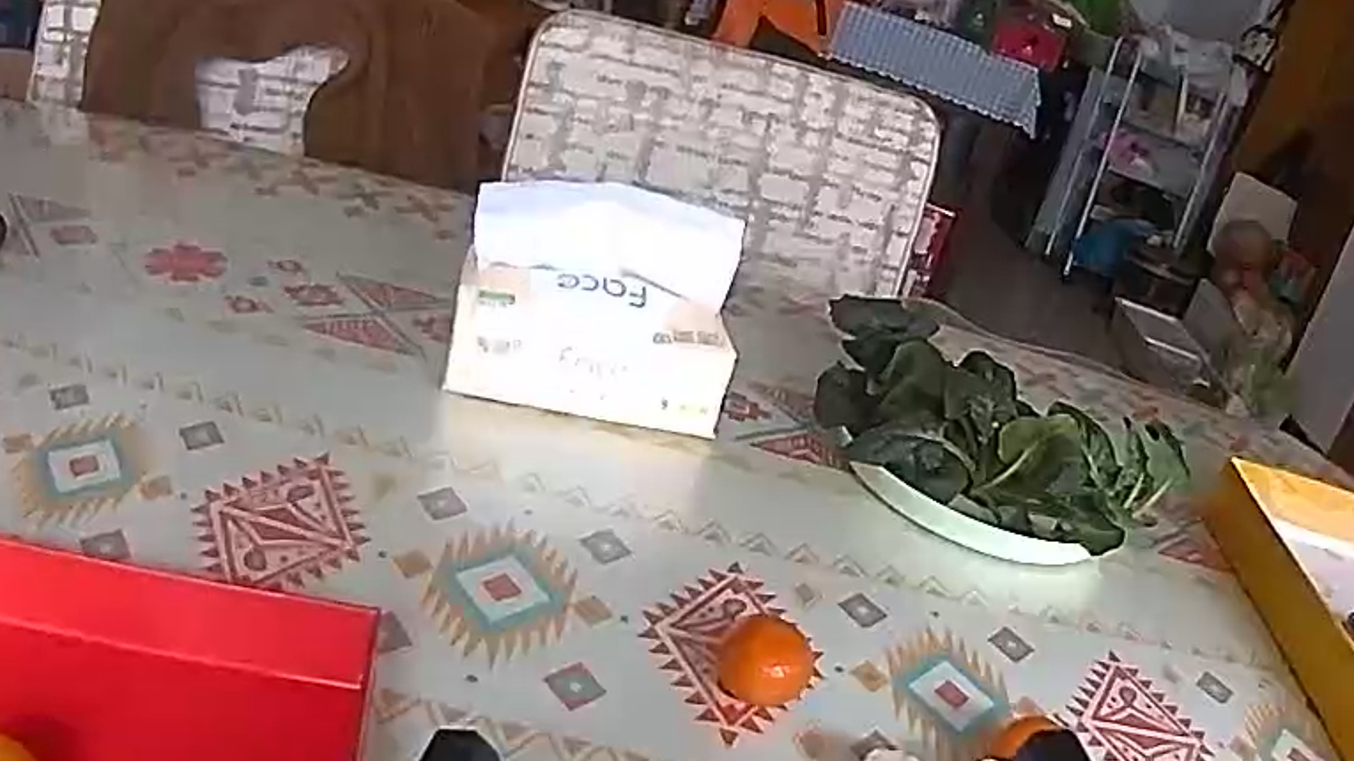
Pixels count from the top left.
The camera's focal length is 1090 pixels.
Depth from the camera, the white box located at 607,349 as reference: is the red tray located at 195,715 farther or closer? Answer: closer
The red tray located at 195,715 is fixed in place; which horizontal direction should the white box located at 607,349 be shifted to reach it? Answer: left
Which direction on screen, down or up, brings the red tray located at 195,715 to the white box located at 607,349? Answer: up
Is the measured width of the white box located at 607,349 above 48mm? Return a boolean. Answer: true
